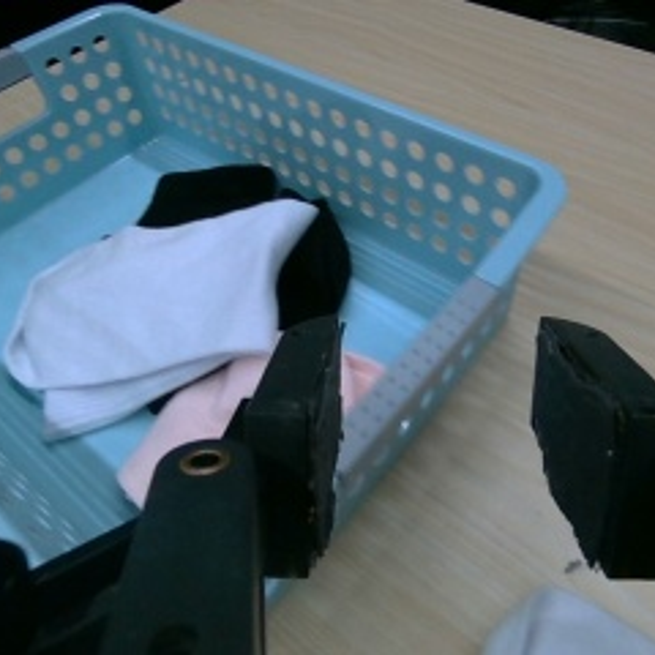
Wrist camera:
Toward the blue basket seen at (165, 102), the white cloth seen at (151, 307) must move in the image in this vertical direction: up.
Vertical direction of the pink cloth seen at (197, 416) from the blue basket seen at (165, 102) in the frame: down
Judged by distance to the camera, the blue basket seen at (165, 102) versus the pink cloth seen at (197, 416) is farther.
